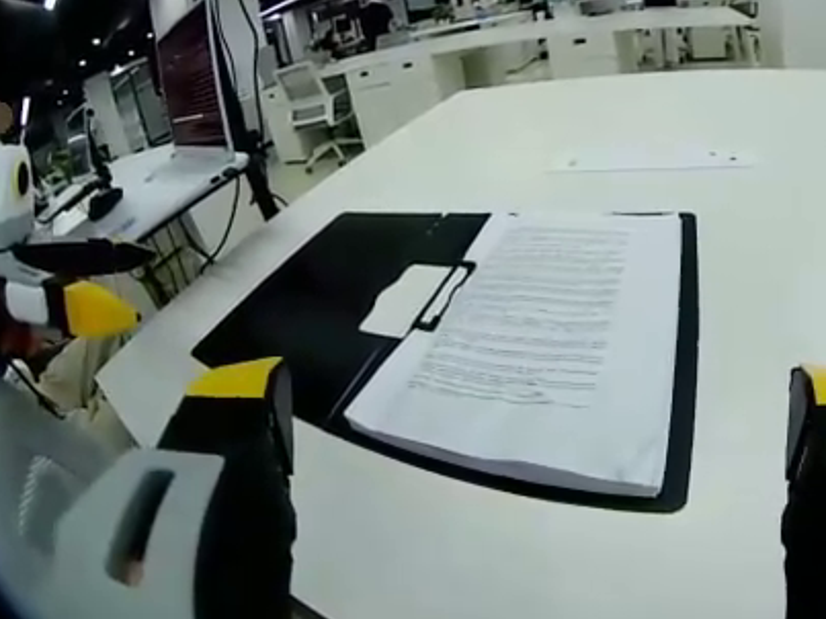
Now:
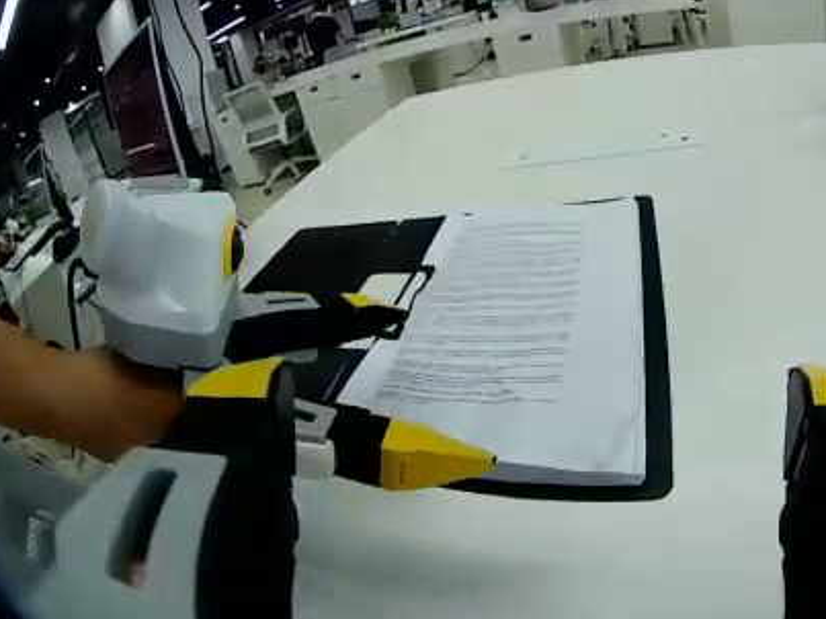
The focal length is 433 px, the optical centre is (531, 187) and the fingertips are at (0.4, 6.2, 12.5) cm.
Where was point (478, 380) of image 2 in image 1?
[510, 379]
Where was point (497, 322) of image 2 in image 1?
[533, 325]
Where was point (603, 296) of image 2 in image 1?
[641, 308]
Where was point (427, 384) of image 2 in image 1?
[458, 378]
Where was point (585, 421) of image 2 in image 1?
[611, 429]
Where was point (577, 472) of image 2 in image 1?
[597, 480]
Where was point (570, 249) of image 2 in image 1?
[613, 258]
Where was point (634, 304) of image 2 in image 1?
[670, 319]
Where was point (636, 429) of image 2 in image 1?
[659, 441]
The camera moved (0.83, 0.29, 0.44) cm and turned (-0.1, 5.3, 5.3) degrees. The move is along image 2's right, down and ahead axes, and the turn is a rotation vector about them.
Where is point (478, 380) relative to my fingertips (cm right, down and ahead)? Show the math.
In image 1: (510, 379)
Lens distortion: too large to triangulate
Estimated depth ~ 26.9 cm
Right of the camera ~ -3.5 cm
Down from the camera ~ 13.0 cm
From the fingertips = (right, down, depth) - fingertips = (-3.5, 13.0, 26.9) - (0.4, 6.2, 12.5) = (-3.9, 6.8, 14.4) cm
Between the fingers? no
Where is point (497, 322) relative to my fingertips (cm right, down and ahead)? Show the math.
In image 1: (533, 325)
Lens distortion: too large to triangulate
Estimated depth ~ 31.8 cm
Right of the camera ~ -2.6 cm
Down from the camera ~ 10.4 cm
From the fingertips = (right, down, depth) - fingertips = (-2.6, 10.4, 31.8) - (0.4, 6.2, 12.5) = (-3.0, 4.2, 19.3) cm
Between the fingers? no
